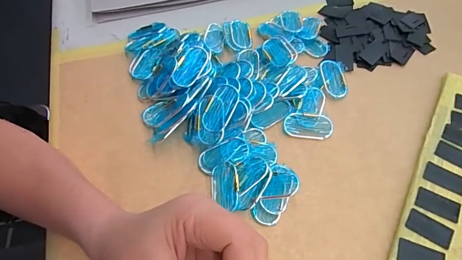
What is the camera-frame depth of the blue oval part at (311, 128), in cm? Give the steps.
Opposite edges: (282, 123), (333, 129)
True size parallel to the image plane ≈ 6.3 cm
Size in pixels = √((333 − 282)² + (129 − 123)²) = 51 px
Focal length ≈ 320 px
Distance from the camera = focal length × true size / size in pixels = 320 × 6.3 / 51 = 39.5 cm
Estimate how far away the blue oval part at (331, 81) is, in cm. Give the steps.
Opposite edges: (328, 60), (339, 98)
True size parallel to the image plane ≈ 5.4 cm
Size in pixels = √((339 − 328)² + (98 − 60)²) = 40 px
Distance from the camera = focal length × true size / size in pixels = 320 × 5.4 / 40 = 43.2 cm
